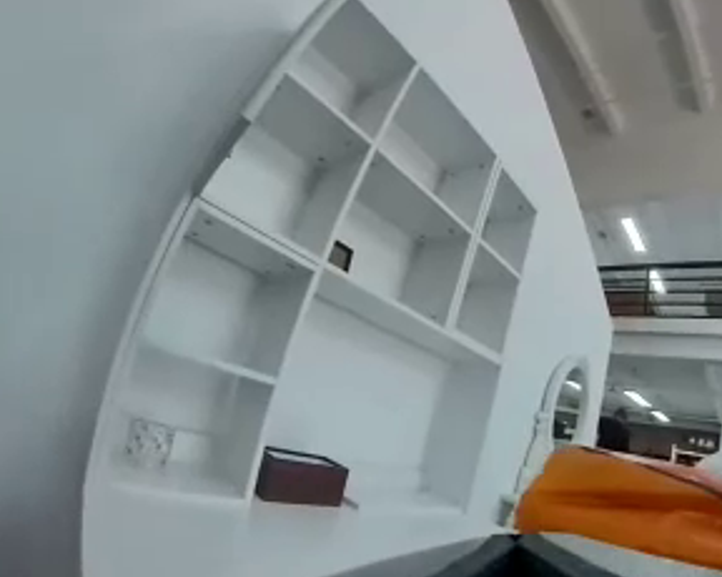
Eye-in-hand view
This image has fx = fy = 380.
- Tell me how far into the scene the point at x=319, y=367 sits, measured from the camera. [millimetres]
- That's 1091 millimetres.
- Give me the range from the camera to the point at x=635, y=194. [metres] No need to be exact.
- Maybe 3.47 metres.
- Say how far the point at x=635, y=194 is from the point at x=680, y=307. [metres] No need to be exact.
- They're about 1.46 metres apart.
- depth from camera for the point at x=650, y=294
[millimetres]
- The point at x=650, y=294 sits about 3618 millimetres away.
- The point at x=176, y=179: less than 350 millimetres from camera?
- no
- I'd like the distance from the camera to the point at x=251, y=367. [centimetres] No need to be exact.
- It's about 90 centimetres away.
